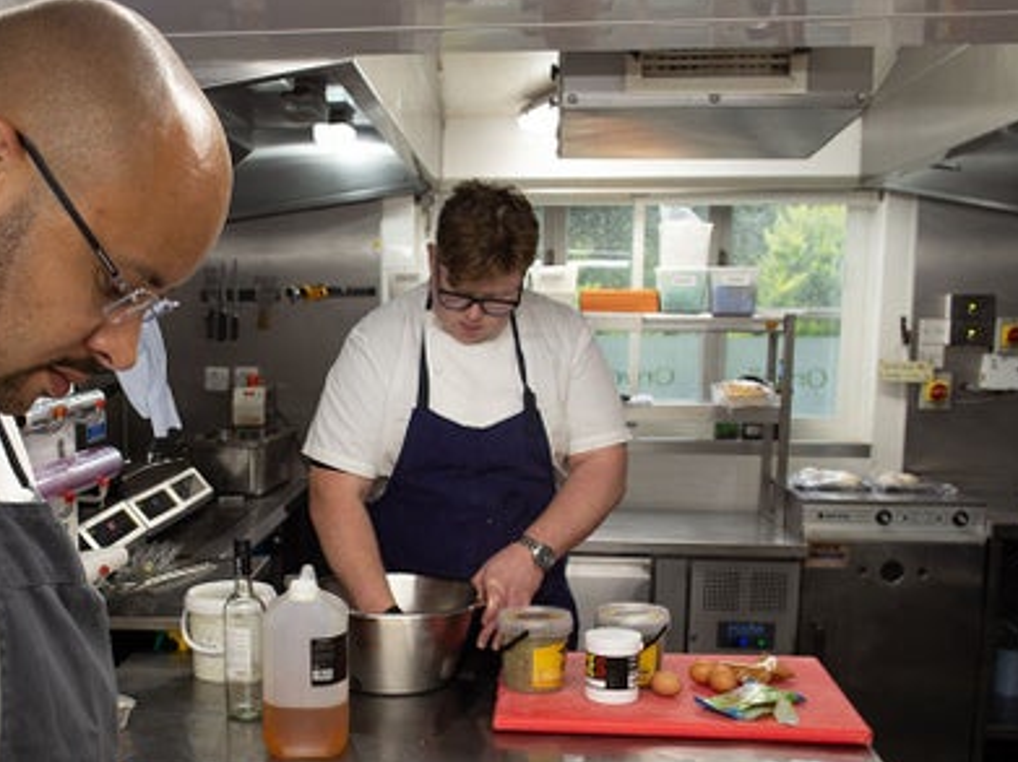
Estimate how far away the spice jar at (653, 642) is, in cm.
235.5
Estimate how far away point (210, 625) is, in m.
2.442
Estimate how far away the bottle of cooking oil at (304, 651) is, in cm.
206.2
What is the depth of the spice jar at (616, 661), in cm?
222.7
